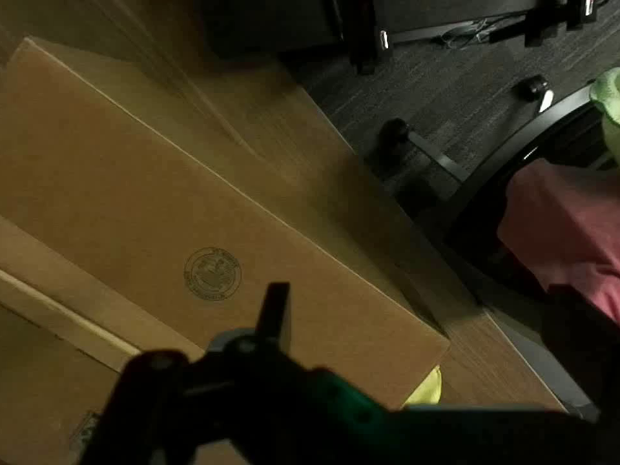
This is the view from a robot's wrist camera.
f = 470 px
Relative to the camera, the hot pink t-shirt at (612, 238) sits at a depth of 37.2 centimetres.
As far as I can tell, the brown cardboard box at (108, 194) is 41.0 centimetres from the camera.
Pixel (19, 420) appears at a camera distance of 46.2 centimetres.
The distance between the lens and pixel (396, 103) is 138.6 centimetres.
Relative to the camera, pixel (288, 107) sits at a depth of 65.5 centimetres.
The camera sees pixel (325, 263) at a depth of 43.3 centimetres.
The estimated depth of pixel (511, 76) from the camera is 138.5 centimetres.
